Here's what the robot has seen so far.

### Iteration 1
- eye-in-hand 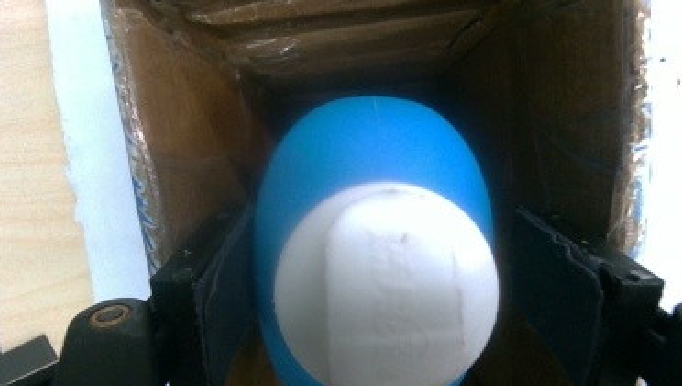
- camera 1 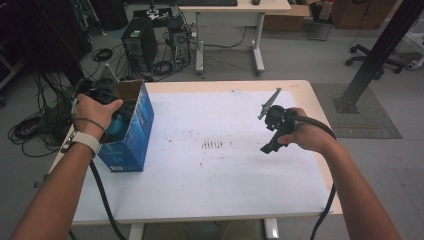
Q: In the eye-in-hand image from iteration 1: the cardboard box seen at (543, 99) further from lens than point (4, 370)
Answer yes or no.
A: No

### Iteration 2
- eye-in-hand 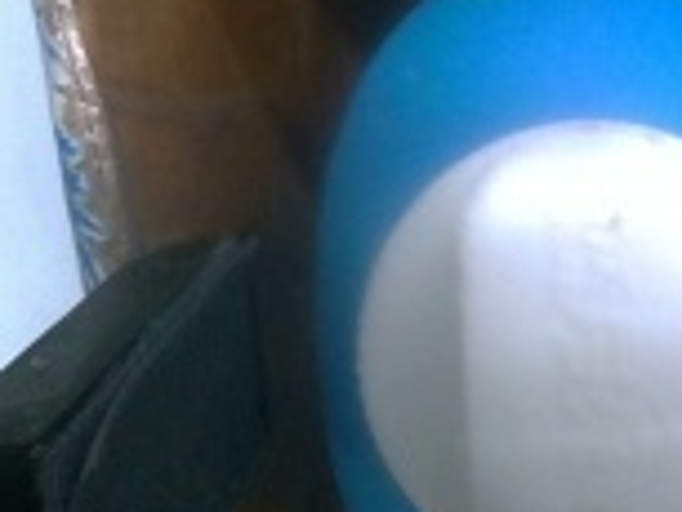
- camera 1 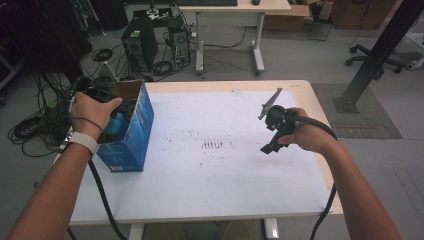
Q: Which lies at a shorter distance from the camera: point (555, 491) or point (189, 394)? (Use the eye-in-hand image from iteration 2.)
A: Point (555, 491)
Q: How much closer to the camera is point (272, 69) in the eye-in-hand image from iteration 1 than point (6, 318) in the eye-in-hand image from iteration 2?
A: 131 mm
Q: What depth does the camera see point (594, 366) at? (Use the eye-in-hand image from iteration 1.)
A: 66 mm
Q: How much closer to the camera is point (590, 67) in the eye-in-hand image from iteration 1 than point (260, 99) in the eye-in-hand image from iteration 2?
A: 54 mm
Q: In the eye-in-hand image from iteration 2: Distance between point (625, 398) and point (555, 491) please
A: 8 mm
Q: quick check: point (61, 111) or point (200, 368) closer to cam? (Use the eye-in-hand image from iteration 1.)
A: Point (200, 368)
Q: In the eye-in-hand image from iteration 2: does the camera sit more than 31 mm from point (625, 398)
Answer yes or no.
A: Yes
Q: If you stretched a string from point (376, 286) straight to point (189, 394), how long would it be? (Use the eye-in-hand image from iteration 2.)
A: 23 mm
